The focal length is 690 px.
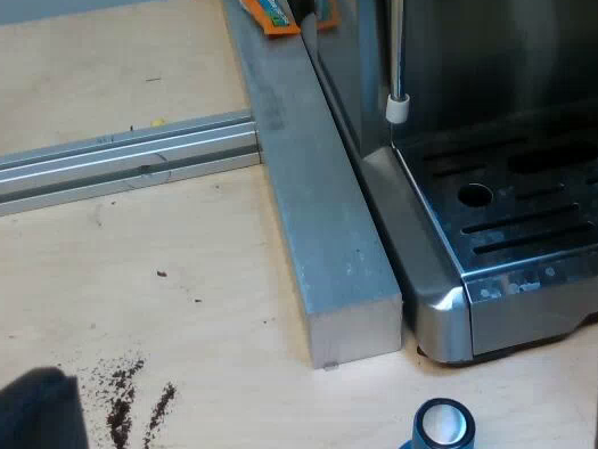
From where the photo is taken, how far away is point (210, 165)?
50.8cm

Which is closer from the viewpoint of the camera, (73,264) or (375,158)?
(375,158)

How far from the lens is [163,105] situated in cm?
58.4

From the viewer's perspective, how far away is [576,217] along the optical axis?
1.216 feet

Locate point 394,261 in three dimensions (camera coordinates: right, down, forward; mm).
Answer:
(52, 20, 375)

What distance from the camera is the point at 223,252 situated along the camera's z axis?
0.456 meters

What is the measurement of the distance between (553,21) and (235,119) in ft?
0.734

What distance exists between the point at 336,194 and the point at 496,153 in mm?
99

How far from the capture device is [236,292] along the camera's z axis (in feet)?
1.414

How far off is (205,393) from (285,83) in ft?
0.753

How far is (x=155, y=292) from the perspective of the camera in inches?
17.24

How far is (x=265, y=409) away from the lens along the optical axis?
0.370 m

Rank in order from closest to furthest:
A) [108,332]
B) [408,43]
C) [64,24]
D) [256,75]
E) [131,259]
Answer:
[408,43]
[108,332]
[131,259]
[256,75]
[64,24]

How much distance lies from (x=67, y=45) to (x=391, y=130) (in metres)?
0.383

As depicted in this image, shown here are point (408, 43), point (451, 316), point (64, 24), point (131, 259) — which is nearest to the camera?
point (451, 316)

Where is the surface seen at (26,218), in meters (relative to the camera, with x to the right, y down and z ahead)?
(-0.192, -0.004, 0.500)

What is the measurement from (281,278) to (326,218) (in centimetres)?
6.0

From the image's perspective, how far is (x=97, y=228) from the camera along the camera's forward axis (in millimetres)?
485

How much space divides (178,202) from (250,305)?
114mm

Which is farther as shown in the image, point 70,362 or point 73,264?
point 73,264

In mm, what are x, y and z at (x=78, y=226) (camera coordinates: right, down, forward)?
(-153, 1, 489)

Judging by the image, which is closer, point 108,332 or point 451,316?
point 451,316

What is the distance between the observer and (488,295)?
0.343 meters
